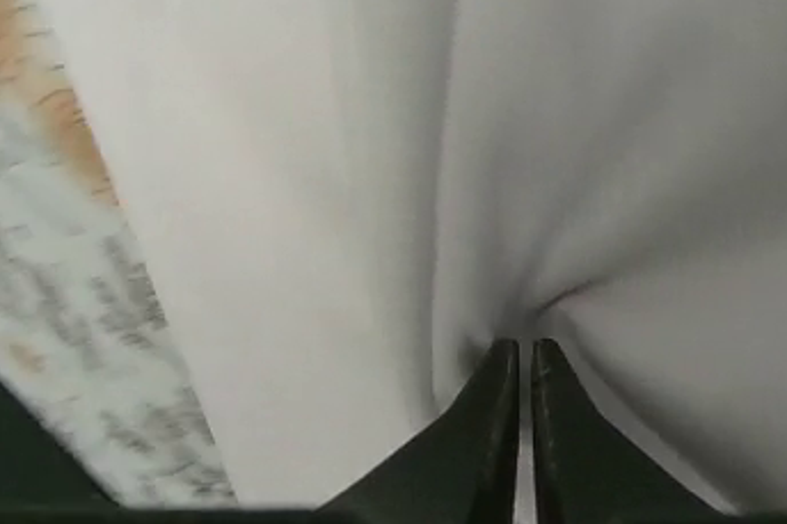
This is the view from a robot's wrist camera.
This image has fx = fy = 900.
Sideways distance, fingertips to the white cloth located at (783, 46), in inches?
1.3 inches to the right
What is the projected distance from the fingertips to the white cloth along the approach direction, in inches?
0.5 inches
